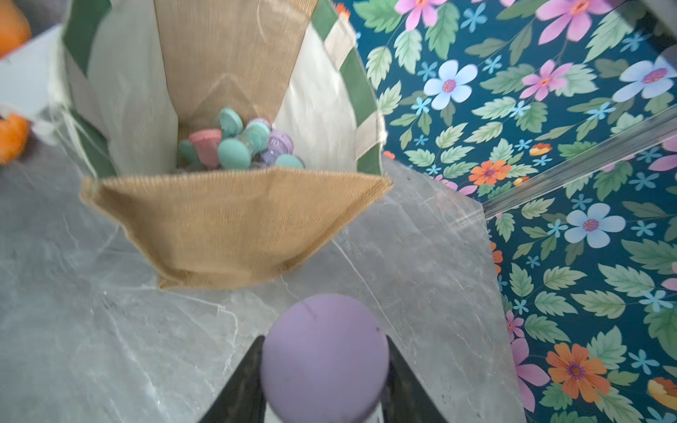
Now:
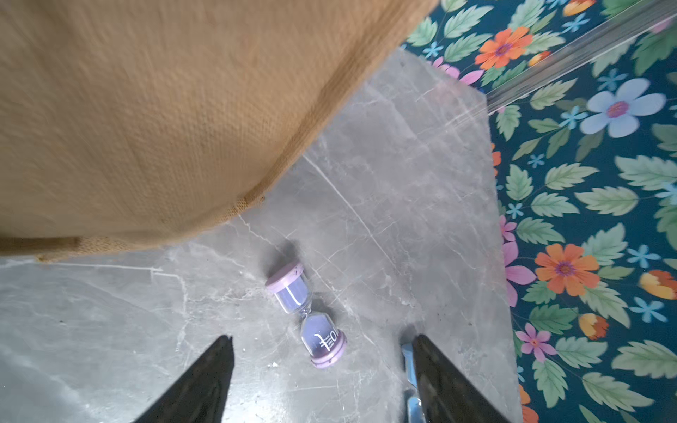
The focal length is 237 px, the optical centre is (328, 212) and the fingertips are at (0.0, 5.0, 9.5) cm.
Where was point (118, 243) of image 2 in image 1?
[207, 283]
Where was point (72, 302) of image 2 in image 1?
[168, 320]
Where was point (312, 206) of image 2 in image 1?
[334, 276]
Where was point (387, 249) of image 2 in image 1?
[394, 321]
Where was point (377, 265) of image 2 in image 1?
[384, 335]
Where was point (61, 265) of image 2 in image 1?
[168, 293]
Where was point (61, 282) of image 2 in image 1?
[165, 305]
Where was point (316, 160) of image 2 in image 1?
[339, 242]
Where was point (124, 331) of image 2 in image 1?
[193, 349]
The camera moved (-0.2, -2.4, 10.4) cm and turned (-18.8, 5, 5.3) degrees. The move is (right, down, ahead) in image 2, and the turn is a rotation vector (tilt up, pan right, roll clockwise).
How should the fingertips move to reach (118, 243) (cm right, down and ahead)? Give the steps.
Match in image 1: (207, 283)
Lens distortion: small
With the camera's turn undone = (207, 283) rotated by (18.8, -5, -5.3) degrees = (190, 216)
Shift in x = 190 − 118 = 72 px
Pixels from centre = 190 − 328 = -138 px
Depth = (focal length × move right − pixels from centre × move ahead) ÷ shift = (237 × (-0.2) − (-138) × 10.4) ÷ 72 = (-47.4 − (-1435.2)) ÷ 72 = 1387.8 ÷ 72 = 19.3 cm
Right of the camera = (x − centre x) × depth ÷ focal length = (118 − 328) × 19.3 ÷ 237 = -17.1 cm
Down from the camera = (y − centre y) × depth ÷ focal length = (243 − 212) × 19.3 ÷ 237 = 2.5 cm
From the fingertips = (right, down, depth) − fingertips = (-17.1, 2.5, 19.3) − (0.0, 5.0, 9.5) = (-17.1, -2.5, 9.8) cm
Between the fingers? no
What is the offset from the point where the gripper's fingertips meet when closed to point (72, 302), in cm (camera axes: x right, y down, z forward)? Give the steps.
Match in image 1: (168, 320)
Lens distortion: small
With the camera's turn undone = (168, 320) rotated by (18.8, -5, -5.3) degrees = (161, 254)
Shift in x = 161 − 72 = 89 px
Pixels from centre = 161 − 328 = -167 px
Depth = (focal length × move right − pixels from centre × move ahead) ÷ shift = (237 × (-0.2) − (-167) × 10.4) ÷ 89 = (-47.4 − (-1736.8)) ÷ 89 = 1689.4 ÷ 89 = 19.0 cm
Right of the camera ≈ -20.6 cm
Down from the camera ≈ 6.8 cm
From the fingertips = (right, down, depth) − fingertips = (-20.6, 6.8, 19.0) − (0.0, 5.0, 9.5) = (-20.6, 1.8, 9.5) cm
Between the fingers? no
